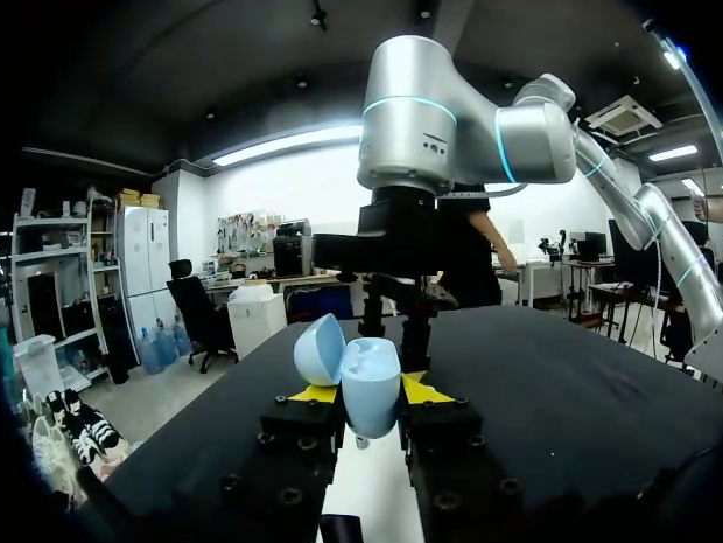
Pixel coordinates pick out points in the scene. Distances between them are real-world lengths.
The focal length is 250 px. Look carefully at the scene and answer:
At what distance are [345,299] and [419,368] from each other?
2708 millimetres

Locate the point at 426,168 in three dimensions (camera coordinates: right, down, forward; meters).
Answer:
(0.053, -0.086, 0.188)

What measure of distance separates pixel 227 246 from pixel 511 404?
12.231ft

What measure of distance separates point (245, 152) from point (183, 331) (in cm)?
236.4

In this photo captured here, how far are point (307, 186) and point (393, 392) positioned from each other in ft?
10.858

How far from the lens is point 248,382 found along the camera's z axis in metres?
0.324

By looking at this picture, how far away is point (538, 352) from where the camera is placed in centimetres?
31.1

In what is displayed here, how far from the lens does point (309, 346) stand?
98 millimetres

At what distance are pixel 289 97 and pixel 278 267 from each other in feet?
7.397

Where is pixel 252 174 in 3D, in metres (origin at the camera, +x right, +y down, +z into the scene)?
(-1.608, -1.431, 3.171)

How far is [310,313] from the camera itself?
2.806 m

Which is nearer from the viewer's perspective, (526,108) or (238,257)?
(526,108)

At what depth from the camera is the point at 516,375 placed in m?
0.263

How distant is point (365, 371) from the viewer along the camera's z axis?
0.096 meters

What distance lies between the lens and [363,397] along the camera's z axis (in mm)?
90

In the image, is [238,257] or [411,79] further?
[238,257]

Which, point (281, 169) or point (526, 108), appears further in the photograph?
point (281, 169)

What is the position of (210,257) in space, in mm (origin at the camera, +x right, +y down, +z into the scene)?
(-2318, -242, 3266)

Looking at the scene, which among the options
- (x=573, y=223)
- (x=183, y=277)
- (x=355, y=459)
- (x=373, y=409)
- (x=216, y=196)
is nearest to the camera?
(x=373, y=409)

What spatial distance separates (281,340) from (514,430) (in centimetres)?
49.2

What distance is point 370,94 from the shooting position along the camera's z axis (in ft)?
0.662

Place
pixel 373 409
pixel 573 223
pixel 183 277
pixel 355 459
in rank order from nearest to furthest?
pixel 373 409 → pixel 355 459 → pixel 183 277 → pixel 573 223

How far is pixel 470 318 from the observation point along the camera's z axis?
0.557 meters
